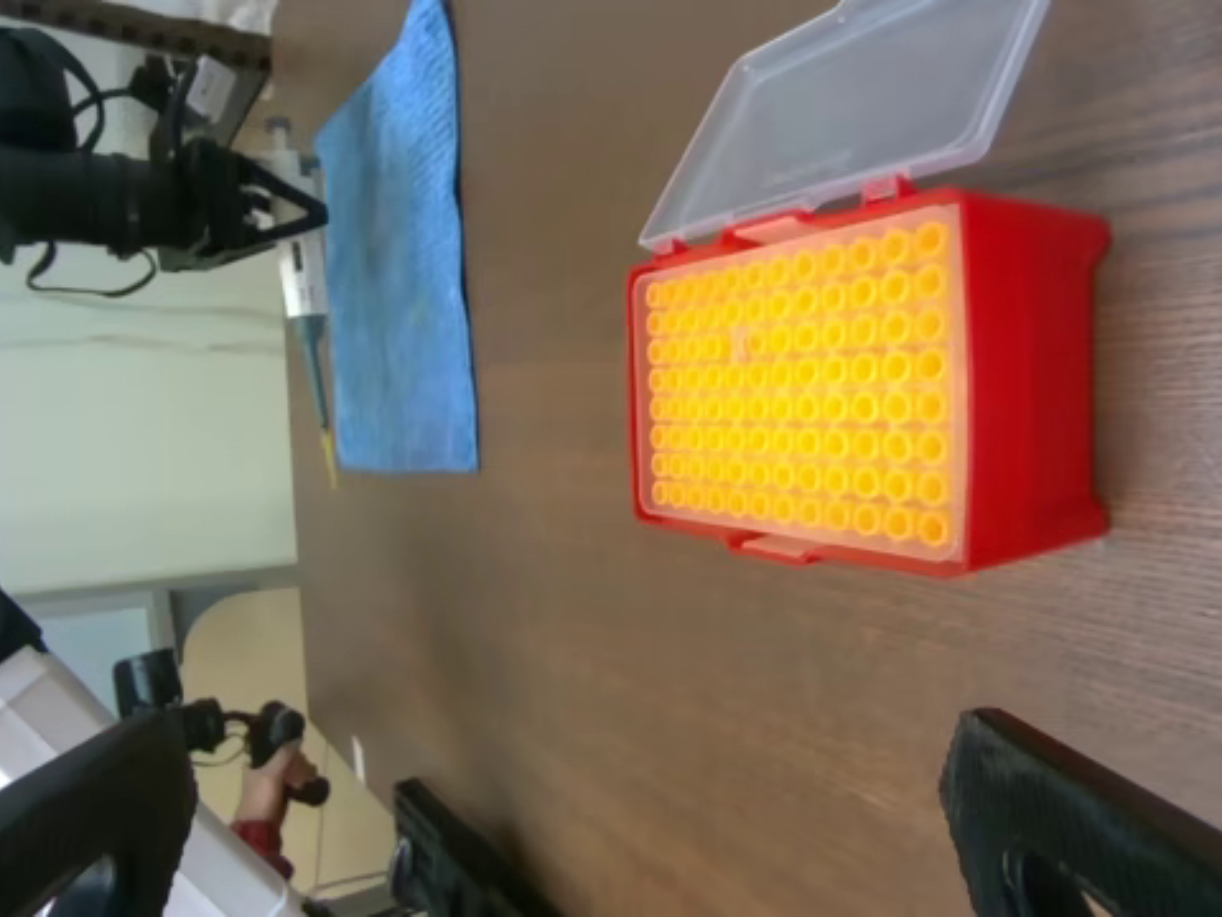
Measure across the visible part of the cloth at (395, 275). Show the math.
True size ≈ 30.1 cm
Edge pixels: (383, 61), (407, 471)
Size in pixels = √((407 − 383)² + (471 − 61)²) = 411 px
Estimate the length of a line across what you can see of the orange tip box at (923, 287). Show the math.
True size ≈ 13.0 cm
Edge pixels: (630, 287), (1093, 287)
Size in pixels = 1093 − 630 = 463 px
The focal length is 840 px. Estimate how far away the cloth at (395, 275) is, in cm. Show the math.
Distance from the camera = focal length × true size ÷ size in pixels = 840 × 30.1 ÷ 411 = 61.5 cm
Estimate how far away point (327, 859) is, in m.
1.504
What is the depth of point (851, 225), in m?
0.200
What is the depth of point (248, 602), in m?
1.610
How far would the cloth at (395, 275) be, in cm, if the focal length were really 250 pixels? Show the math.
Distance from the camera = focal length × true size ÷ size in pixels = 250 × 30.1 ÷ 411 = 18.3 cm
